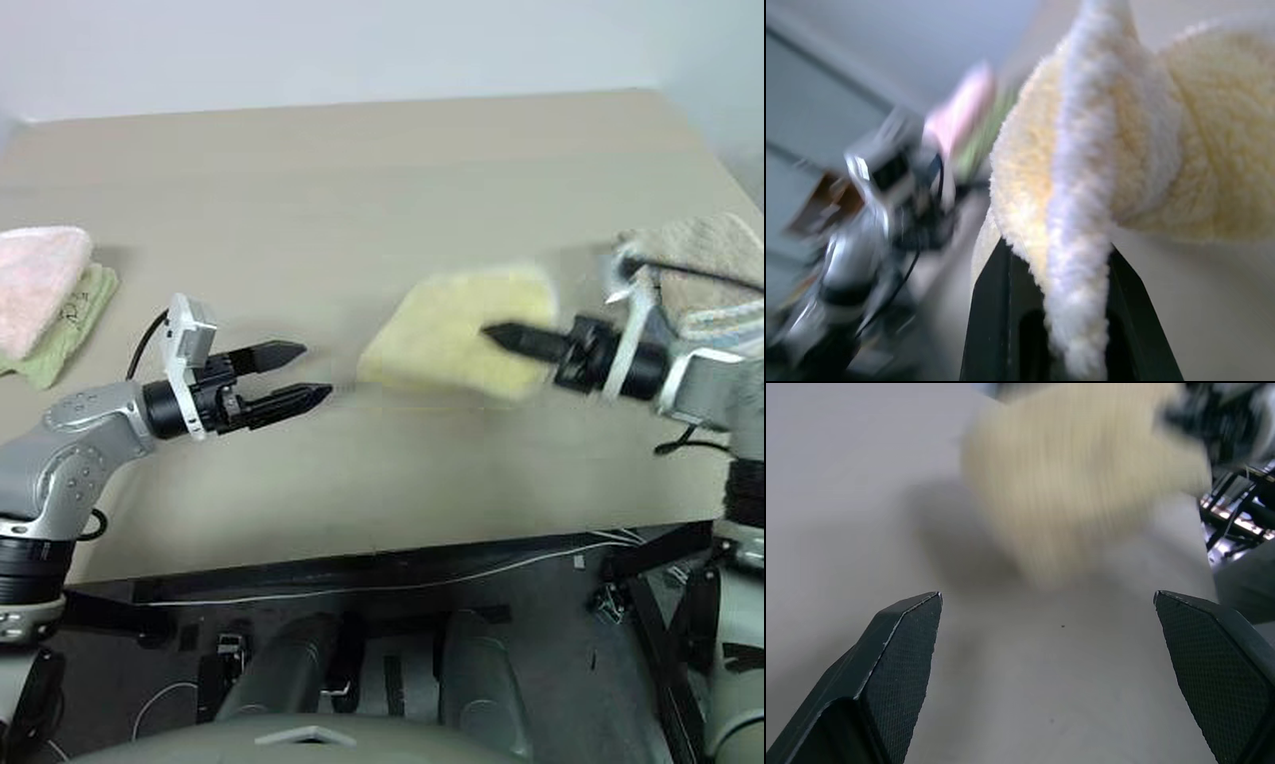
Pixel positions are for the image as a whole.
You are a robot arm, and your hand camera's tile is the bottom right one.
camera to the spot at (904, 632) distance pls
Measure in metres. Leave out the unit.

0.073

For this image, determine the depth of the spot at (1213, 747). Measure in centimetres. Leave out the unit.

7.0

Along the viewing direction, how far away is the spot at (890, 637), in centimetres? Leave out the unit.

6.7

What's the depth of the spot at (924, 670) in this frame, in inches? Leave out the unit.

3.4

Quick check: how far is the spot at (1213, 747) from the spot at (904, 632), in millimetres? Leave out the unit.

76

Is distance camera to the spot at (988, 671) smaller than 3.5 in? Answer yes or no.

no

